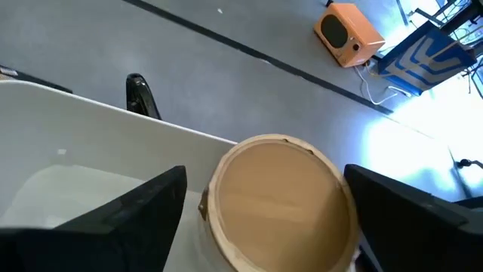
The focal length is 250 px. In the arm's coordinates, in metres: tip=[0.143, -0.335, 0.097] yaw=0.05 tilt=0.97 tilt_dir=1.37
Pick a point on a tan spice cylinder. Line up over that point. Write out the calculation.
Tan spice cylinder: at (275, 198)
Going straight down, the gripper lands at: (263, 177)
Offset right in the picture ≈ 0.004 m
Offset up in the picture ≈ -0.009 m
Picture right, in the arm's axes = (cos(yaw), sin(yaw)) = (cos(0.05), sin(0.05)) = (0.999, 0.050)
Picture up, in the arm's axes = (-sin(yaw), cos(yaw)) = (-0.050, 0.999)
Move = offset right × picture right + offset up × picture up = 0.004 × (0.999, 0.050) + (-0.009) × (-0.050, 0.999) = (0.004, -0.009) m
Target = tip + move = (0.143, -0.335) + (0.004, -0.009) = (0.147, -0.344) m
Distance to move = √(0.004² + (-0.009)²) = 0.010 m
Lined up before moving (within 0.02 m)? 0.010 < 0.02, so yes
